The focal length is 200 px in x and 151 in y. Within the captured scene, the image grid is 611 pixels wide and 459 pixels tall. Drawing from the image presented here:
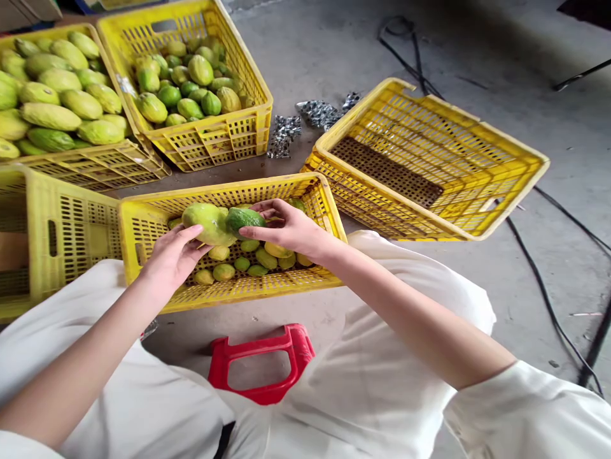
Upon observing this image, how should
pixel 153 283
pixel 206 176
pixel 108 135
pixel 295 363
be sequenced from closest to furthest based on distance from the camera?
pixel 153 283 → pixel 108 135 → pixel 295 363 → pixel 206 176

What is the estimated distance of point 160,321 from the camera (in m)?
0.586

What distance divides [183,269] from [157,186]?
611 mm

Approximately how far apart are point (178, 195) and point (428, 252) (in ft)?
2.804

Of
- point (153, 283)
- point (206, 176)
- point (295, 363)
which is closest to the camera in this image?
point (153, 283)

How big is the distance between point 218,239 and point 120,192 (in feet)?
2.297

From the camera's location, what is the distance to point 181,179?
64.6 centimetres

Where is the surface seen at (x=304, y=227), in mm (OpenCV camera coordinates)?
(-3, -3, 222)

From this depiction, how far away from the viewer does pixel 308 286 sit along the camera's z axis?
0.450 metres

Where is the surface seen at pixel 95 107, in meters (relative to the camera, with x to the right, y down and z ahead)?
(-0.460, -0.363, 0.346)

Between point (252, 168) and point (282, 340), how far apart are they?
0.749 m

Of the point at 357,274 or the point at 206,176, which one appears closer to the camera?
the point at 357,274

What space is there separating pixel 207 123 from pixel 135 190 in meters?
0.443

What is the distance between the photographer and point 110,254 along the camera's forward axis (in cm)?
49.8

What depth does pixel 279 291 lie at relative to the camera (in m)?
0.424

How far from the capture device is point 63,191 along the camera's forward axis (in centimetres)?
37.0

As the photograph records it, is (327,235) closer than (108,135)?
Yes

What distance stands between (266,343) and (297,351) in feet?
0.298

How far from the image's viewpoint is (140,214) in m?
0.438

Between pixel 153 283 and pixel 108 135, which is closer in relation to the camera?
pixel 153 283

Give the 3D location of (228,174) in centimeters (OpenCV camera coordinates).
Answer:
(-28.0, -26.9, 68.7)

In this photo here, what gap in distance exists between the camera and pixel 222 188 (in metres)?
0.431

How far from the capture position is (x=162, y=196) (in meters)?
0.394
